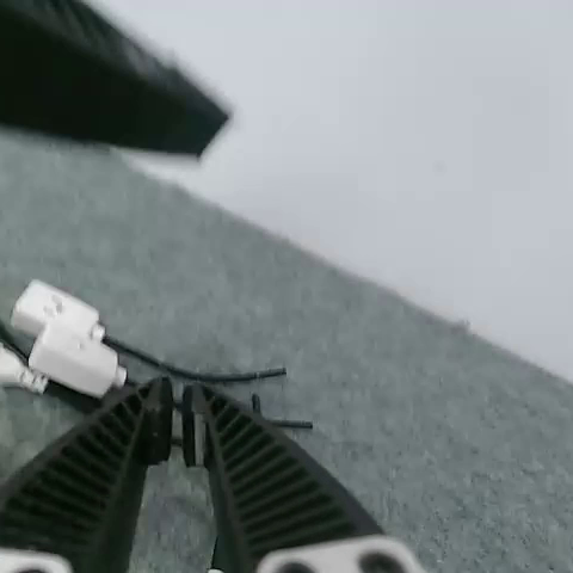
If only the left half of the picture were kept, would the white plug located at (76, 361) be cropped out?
No.

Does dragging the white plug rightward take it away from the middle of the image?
No.

